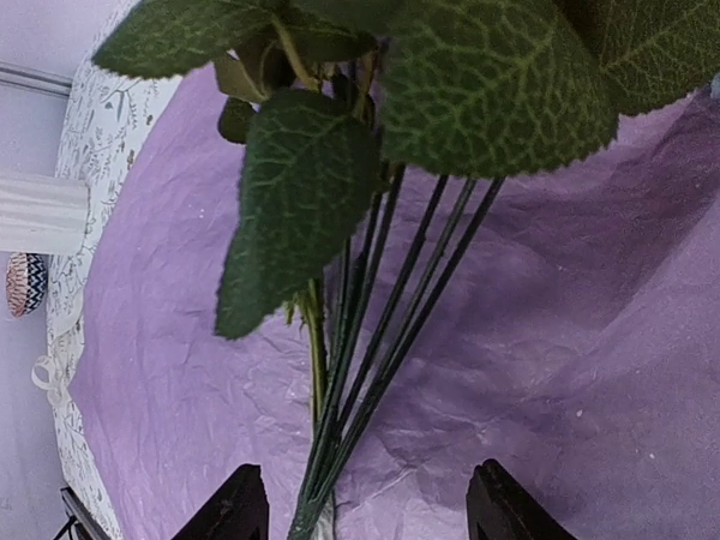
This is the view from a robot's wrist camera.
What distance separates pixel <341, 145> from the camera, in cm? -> It's about 6.3 cm away.
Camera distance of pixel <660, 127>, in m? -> Somewhere near 0.079 m.
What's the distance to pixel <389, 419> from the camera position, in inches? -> Close to 4.9 in.
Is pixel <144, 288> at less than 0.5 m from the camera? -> yep
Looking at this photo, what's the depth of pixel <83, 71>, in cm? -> Roughly 49.7 cm.
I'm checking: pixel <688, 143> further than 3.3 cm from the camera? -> yep
